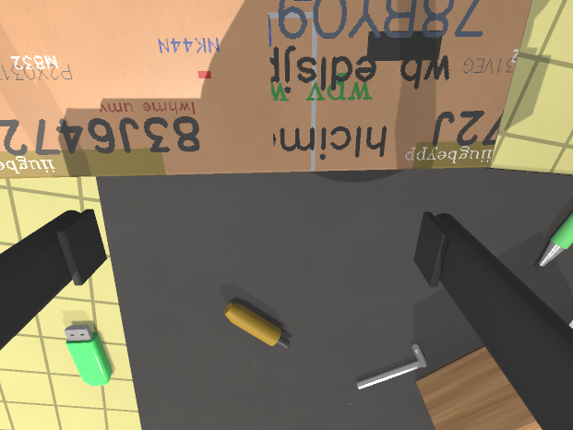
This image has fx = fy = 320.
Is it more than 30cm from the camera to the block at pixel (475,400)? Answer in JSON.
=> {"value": false}
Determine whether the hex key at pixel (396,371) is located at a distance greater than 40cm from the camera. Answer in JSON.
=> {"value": false}
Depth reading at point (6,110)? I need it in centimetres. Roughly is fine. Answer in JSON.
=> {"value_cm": 9}
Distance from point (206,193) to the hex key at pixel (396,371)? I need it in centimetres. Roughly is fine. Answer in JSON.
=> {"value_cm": 18}
